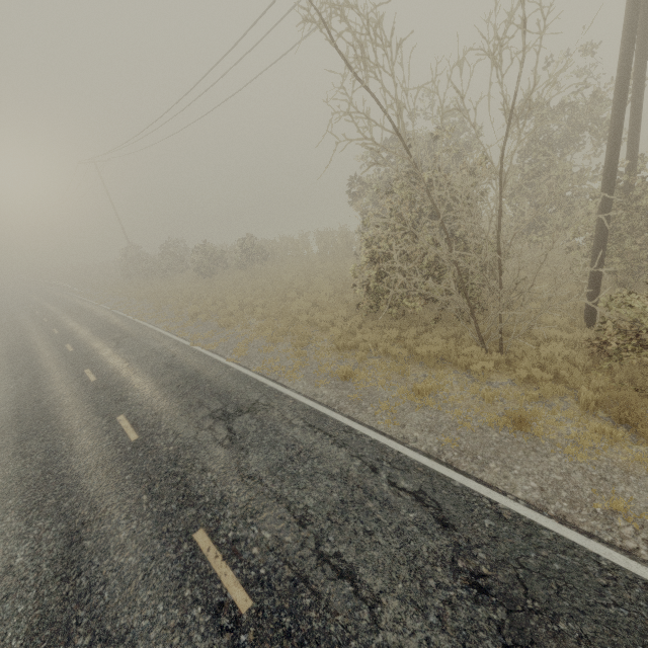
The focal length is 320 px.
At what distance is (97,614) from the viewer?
4941 millimetres

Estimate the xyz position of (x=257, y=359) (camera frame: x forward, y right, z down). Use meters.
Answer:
(11.88, -2.43, 1.32)

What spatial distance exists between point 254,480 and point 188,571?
176 centimetres

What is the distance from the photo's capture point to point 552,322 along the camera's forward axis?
9266 millimetres

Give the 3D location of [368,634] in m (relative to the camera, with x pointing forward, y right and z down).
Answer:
(4.00, 0.54, 3.83)

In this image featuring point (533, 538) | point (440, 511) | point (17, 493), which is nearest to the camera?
point (533, 538)

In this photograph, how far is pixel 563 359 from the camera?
327 inches

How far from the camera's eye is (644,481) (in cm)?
513

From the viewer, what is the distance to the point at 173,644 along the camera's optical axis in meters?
4.36

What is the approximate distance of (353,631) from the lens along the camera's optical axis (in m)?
4.05

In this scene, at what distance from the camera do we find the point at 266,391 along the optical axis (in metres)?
9.55

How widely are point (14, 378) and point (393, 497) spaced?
18.6 meters

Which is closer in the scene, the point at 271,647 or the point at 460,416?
the point at 271,647

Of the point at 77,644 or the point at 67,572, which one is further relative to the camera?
the point at 67,572

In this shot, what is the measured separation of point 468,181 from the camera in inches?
321

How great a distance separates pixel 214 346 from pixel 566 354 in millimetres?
11978

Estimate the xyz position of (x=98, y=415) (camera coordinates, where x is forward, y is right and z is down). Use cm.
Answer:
(1028, -715, 291)

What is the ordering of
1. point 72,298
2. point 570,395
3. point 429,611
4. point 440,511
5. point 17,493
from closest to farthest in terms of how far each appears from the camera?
point 429,611
point 440,511
point 570,395
point 17,493
point 72,298

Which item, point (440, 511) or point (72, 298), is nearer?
point (440, 511)

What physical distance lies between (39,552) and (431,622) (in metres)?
7.17
